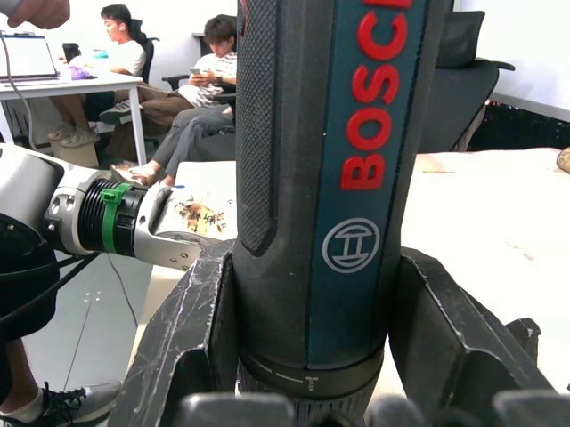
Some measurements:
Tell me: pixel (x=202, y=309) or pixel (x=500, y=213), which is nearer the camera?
Going with pixel (x=202, y=309).
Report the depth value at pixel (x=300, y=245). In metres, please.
0.063 m from the camera.
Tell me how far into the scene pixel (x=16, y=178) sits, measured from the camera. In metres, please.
Looks like 0.235 m.
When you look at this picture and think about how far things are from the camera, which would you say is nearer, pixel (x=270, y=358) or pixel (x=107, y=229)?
Pixel (x=270, y=358) sits closer.
